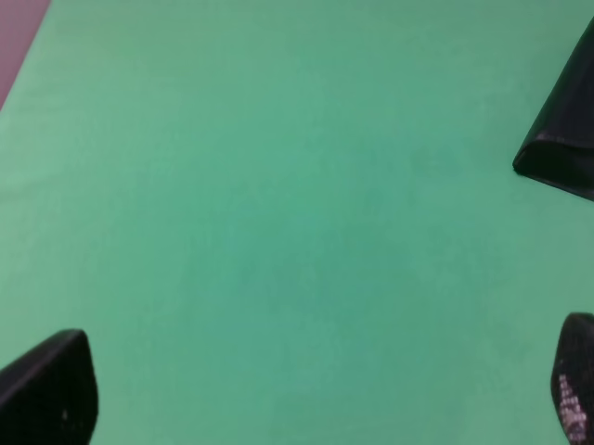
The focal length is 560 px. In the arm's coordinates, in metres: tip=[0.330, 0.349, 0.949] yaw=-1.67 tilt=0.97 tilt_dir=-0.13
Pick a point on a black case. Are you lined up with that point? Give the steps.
Black case: at (561, 130)
Spot straight below the gripper: below the picture
Offset right in the picture ≈ 0.195 m
Offset up in the picture ≈ 0.232 m
Picture right, in the arm's axes = (cos(yaw), sin(yaw)) = (cos(-1.67), sin(-1.67)) = (-0.099, -0.995)
Picture up, in the arm's axes = (-sin(yaw), cos(yaw)) = (0.995, -0.099)
Move = offset right × picture right + offset up × picture up = 0.195 × (-0.099, -0.995) + 0.232 × (0.995, -0.099) = (0.212, -0.217) m
New position = tip + move = (0.330, 0.349) + (0.212, -0.217) = (0.542, 0.132) m
Length of the move = √(0.212² + (-0.217)²) = 0.303 m
Lined up (within 0.02 m)? 0.303 ≥ 0.02, so no
